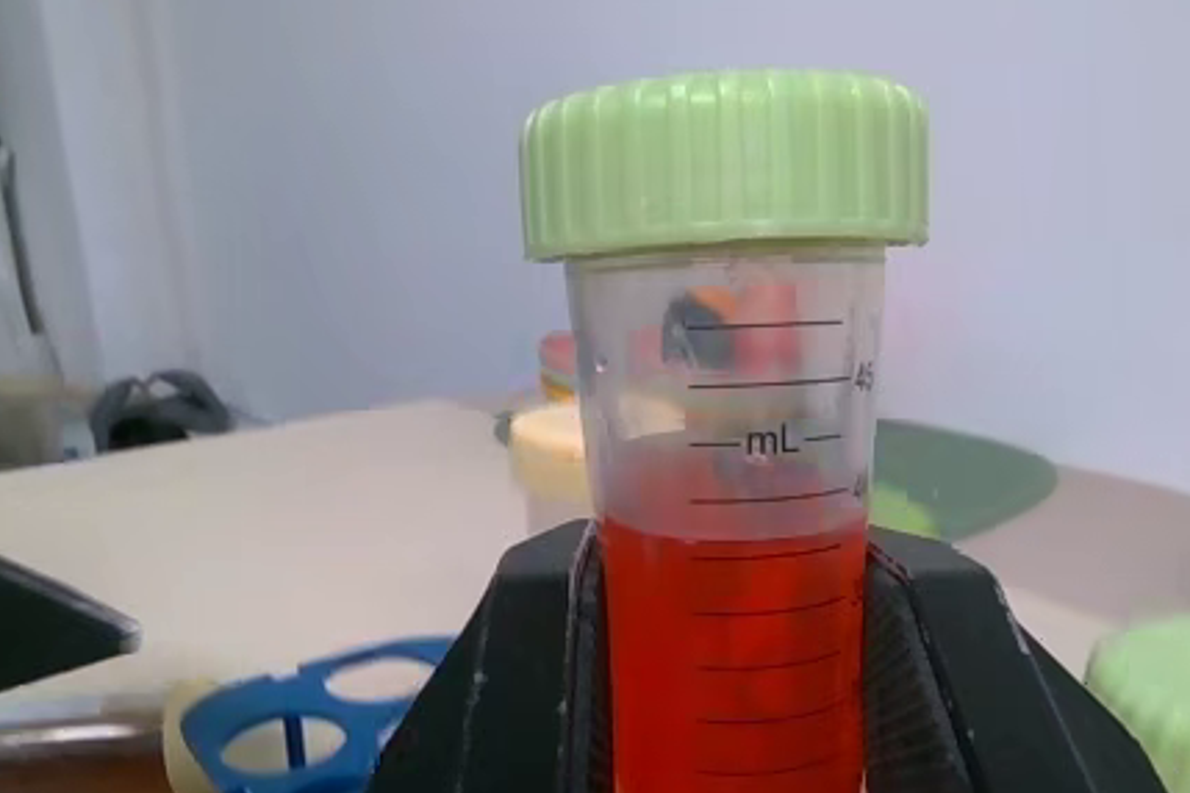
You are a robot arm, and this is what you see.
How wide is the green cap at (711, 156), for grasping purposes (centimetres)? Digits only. 1.1
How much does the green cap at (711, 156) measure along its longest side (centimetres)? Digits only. 3.0
